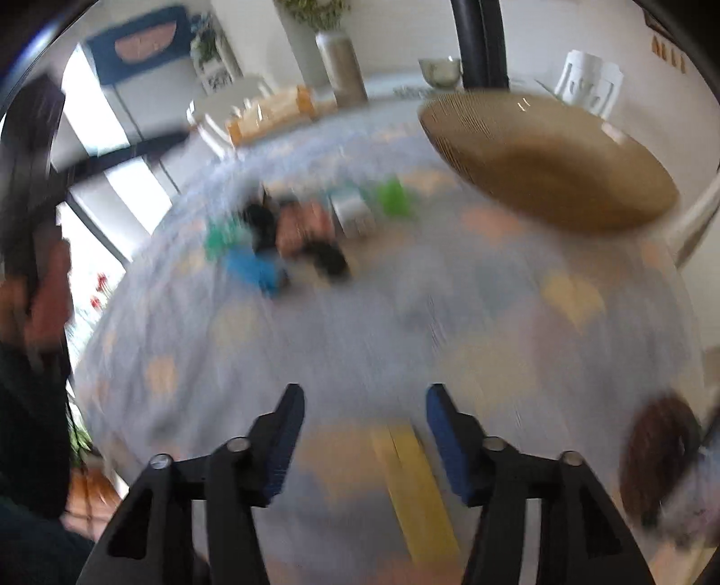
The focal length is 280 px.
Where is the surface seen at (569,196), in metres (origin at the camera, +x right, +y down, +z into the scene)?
(0.216, -0.128, 0.208)

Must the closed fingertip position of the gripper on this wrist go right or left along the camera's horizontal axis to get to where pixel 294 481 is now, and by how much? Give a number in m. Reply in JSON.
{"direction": "left", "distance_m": 0.042}

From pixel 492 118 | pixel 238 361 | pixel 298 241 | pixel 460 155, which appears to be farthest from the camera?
pixel 492 118

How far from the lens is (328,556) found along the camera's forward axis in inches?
4.46

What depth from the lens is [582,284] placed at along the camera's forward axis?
0.16m

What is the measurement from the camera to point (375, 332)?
0.18 meters

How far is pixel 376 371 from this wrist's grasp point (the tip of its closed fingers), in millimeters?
40

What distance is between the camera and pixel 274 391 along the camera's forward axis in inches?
6.95

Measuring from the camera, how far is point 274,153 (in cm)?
40.0

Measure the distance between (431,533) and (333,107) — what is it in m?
0.71

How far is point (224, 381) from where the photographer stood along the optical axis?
0.19 m

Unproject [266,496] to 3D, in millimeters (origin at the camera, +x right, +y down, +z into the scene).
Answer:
(-26, 49, 62)

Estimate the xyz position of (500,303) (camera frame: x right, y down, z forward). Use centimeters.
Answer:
(9.3, -1.0, 17.1)

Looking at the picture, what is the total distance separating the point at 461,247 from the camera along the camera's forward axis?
7.97 inches

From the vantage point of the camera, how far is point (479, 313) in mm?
171

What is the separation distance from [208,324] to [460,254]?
0.730 feet

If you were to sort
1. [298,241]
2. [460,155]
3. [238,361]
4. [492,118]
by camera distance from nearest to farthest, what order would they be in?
1. [460,155]
2. [238,361]
3. [298,241]
4. [492,118]

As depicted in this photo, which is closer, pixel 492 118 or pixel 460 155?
pixel 460 155

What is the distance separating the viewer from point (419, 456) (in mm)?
131

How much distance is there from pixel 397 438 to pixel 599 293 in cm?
18.1

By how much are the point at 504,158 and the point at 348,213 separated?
8.14 inches

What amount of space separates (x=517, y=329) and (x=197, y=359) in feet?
0.81

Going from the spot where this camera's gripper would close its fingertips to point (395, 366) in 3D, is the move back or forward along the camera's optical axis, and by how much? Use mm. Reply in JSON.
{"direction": "forward", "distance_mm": 38}

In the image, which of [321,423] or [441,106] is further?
[441,106]

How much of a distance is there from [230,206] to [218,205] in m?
0.04

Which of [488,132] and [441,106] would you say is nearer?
[441,106]

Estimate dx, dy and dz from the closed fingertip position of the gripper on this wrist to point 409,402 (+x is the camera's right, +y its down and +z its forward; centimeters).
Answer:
(2.6, 1.1, 2.5)
